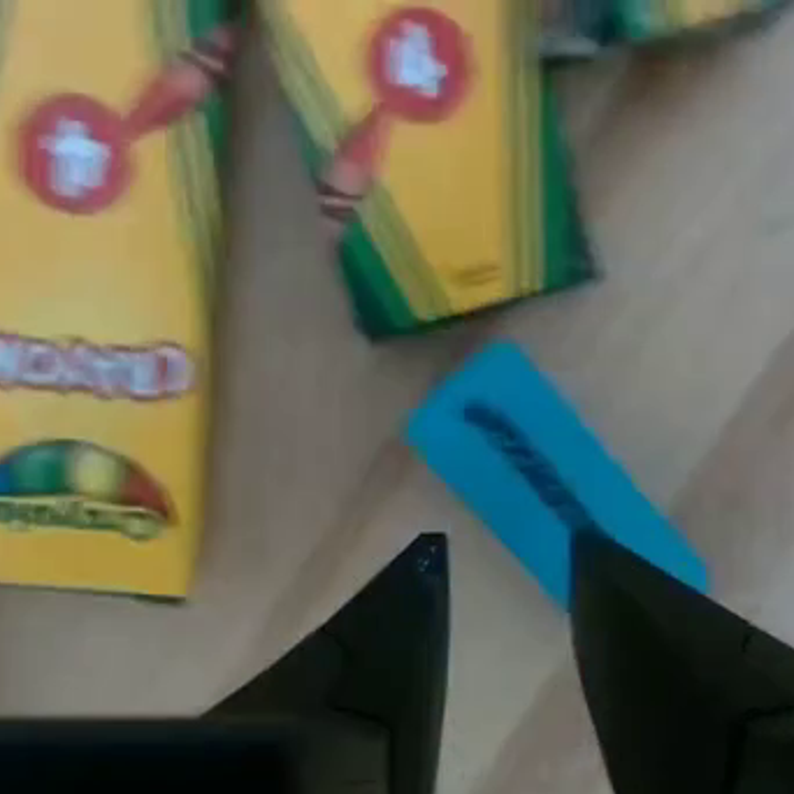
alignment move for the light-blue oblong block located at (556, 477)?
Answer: Shift it 0.010 m right and 0.006 m up.
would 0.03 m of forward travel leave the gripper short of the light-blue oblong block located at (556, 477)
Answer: nope
